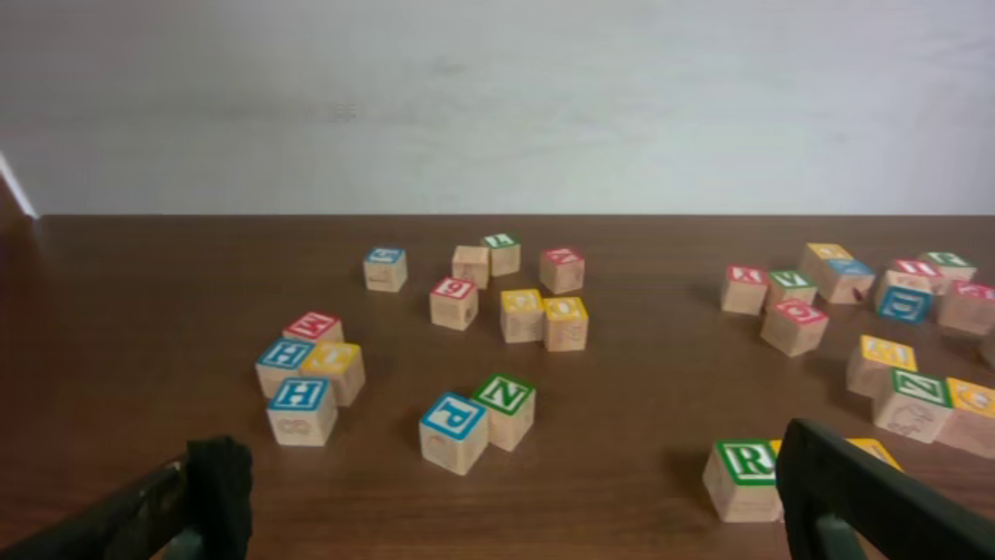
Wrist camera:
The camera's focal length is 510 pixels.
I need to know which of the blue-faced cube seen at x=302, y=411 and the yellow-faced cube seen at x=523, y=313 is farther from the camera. My answer is the yellow-faced cube.
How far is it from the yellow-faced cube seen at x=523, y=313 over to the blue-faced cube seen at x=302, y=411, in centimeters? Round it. Somewhere around 17 cm.
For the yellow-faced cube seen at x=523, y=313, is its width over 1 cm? Yes
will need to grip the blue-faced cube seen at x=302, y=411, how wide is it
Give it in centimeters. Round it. I'd say 4 cm.
